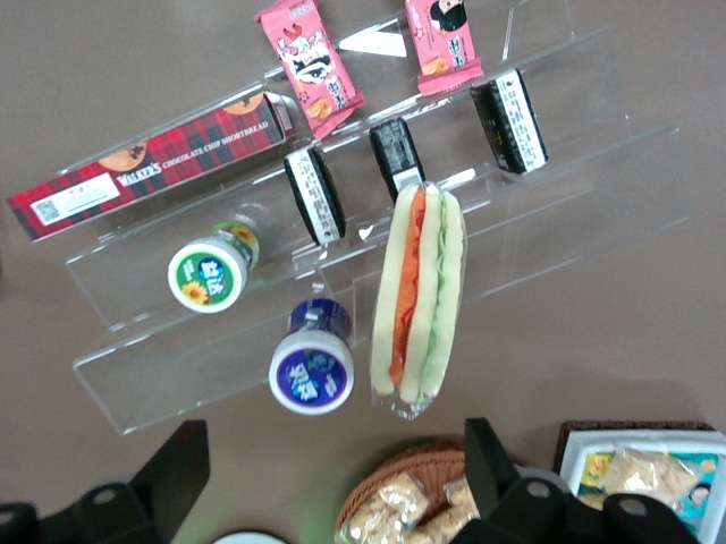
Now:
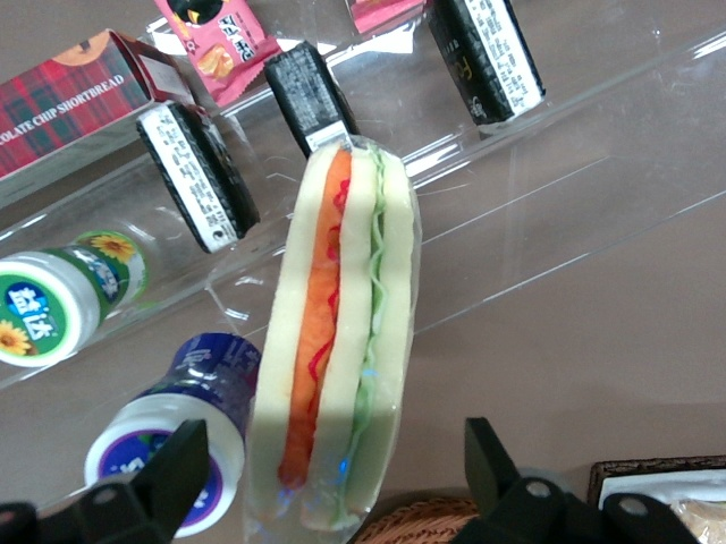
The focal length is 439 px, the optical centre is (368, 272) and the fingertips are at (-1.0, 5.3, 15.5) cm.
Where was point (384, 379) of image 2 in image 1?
[444, 329]
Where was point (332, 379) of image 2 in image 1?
[415, 324]
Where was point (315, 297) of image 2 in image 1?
[405, 279]
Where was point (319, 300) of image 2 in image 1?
[407, 281]
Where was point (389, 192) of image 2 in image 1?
[449, 219]
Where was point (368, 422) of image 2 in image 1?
[435, 350]
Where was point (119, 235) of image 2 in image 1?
[242, 225]
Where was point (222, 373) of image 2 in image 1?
[334, 323]
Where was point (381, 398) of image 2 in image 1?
[442, 339]
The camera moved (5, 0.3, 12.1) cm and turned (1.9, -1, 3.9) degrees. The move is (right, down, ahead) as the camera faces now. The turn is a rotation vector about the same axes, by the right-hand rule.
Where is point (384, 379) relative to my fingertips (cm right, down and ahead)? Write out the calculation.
In image 1: (444, 329)
Lens distortion: small
With the camera's turn undone = (444, 329) rotated by (-1.9, 1, -3.9) degrees = (457, 338)
Shift in x = 457 - 384 = 73 px
Pixels from centre = 457 - 368 = 89 px
Depth = (focal length * move right - pixels from centre * move ahead) / shift = (439 * 5 - 89 * 12.1) / 73 = (2195 - 1076.9) / 73 = 1118.1 / 73 = 15.3 cm
Right of the camera = (x - centre x) * depth / focal length = (384 - 368) * 15.3 / 439 = 0.6 cm
Down from the camera = (y - centre y) * depth / focal length = (379 - 272) * 15.3 / 439 = 3.7 cm
Offset = (right, down, depth) - fingertips = (0.6, 3.7, 15.3) - (-1.0, 5.3, 15.5) = (1.6, -1.6, -0.2) cm
Between the fingers? maybe
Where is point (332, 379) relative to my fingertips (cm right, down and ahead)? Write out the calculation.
In image 1: (415, 324)
Lens distortion: small
With the camera's turn undone = (415, 324) rotated by (-1.9, 1, -3.9) degrees = (427, 335)
Shift in x = 427 - 332 = 95 px
Pixels from centre = 427 - 368 = 59 px
Depth = (focal length * move right - pixels from centre * move ahead) / shift = (439 * 5 - 59 * 12.1) / 95 = (2195 - 713.9) / 95 = 1481.1 / 95 = 15.6 cm
Right of the camera = (x - centre x) * depth / focal length = (332 - 368) * 15.6 / 439 = -1.3 cm
Down from the camera = (y - centre y) * depth / focal length = (379 - 272) * 15.6 / 439 = 3.8 cm
Offset = (right, down, depth) - fingertips = (-1.3, 3.8, 15.6) - (-1.0, 5.3, 15.5) = (-0.3, -1.5, 0.1) cm
Between the fingers? maybe
